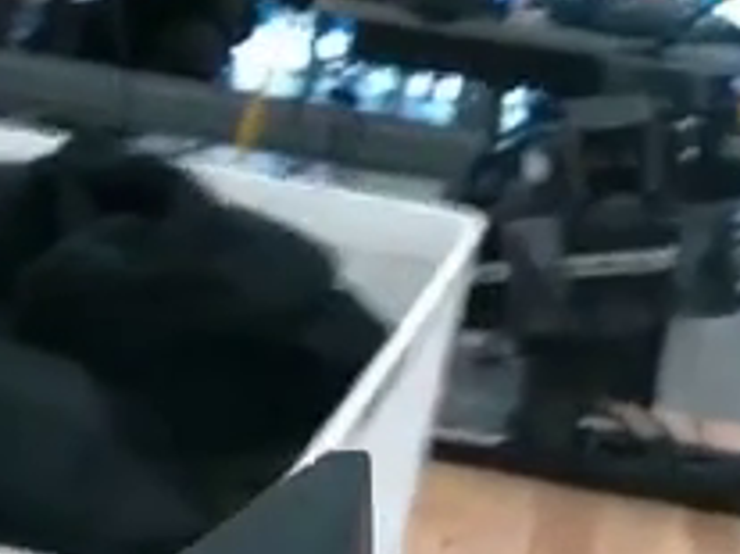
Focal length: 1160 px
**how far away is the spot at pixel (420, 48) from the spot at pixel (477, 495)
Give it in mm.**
It's about 575 mm.

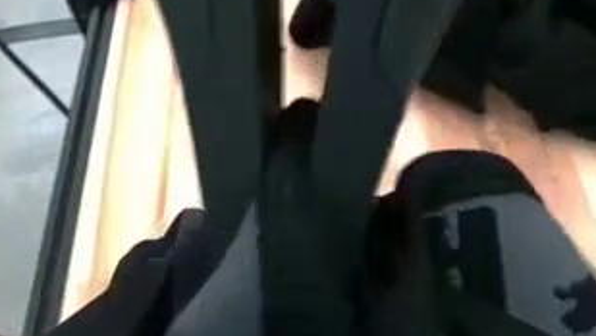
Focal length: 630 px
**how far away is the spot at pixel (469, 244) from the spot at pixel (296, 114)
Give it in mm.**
It's about 34 mm.

